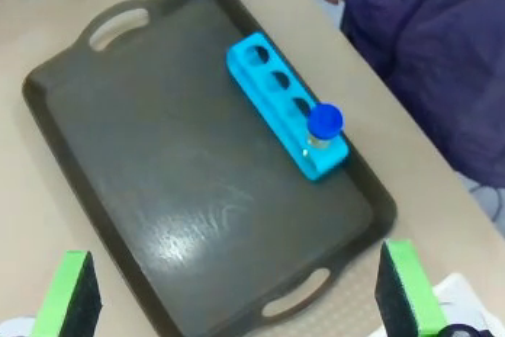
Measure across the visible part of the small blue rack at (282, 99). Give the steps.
Real span ≈ 17.0 cm
Opposite edges: (239, 43), (332, 167)
Apparent span = √((332 - 239)² + (167 - 43)²) = 155 px
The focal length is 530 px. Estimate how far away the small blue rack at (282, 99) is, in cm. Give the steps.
Depth = focal length × real span / apparent span = 530 × 17.0 / 155 = 58.1 cm
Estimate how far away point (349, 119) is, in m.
0.61
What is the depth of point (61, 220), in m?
0.58
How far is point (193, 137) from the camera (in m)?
0.60
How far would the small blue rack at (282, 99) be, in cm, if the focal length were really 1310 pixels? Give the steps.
Depth = focal length × real span / apparent span = 1310 × 17.0 / 155 = 143.7 cm
